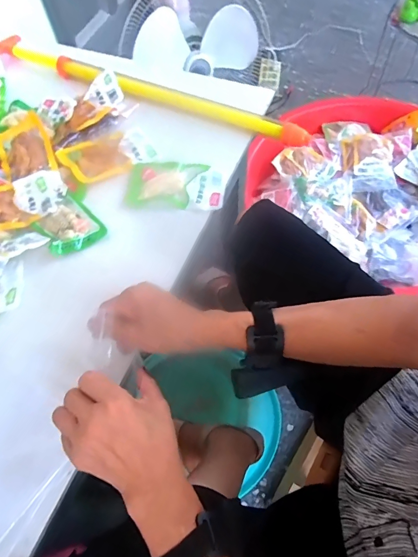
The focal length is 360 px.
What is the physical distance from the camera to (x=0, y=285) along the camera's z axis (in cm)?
47.1

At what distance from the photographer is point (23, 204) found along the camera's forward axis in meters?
0.525

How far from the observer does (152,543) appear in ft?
0.917

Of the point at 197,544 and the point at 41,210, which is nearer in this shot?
the point at 197,544

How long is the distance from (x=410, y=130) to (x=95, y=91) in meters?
0.795

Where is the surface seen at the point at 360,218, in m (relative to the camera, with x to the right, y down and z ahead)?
(0.378, -0.142, 0.909)

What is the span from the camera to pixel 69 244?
488 millimetres

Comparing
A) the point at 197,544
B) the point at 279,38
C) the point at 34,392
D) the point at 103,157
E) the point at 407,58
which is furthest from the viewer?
the point at 279,38

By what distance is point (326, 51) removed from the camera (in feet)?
4.886

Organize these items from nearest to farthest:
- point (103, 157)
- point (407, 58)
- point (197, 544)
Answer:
1. point (197, 544)
2. point (103, 157)
3. point (407, 58)

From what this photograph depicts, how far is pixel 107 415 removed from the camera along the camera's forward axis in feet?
0.959

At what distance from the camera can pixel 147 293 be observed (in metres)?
0.361

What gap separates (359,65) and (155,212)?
1.301m

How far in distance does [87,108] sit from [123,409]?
1.566ft

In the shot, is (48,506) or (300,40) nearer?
(48,506)

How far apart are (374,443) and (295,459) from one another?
0.398 metres

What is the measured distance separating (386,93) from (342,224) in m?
0.723

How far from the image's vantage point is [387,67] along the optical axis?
138.1cm

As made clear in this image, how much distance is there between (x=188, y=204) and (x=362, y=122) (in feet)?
2.541

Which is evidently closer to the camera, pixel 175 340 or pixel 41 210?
pixel 175 340

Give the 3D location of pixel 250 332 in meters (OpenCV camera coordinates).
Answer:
(0.040, 0.053, 0.343)

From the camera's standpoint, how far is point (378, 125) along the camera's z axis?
1056mm

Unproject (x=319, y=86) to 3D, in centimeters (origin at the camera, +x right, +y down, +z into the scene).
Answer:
(40.4, -68.7, 139.6)
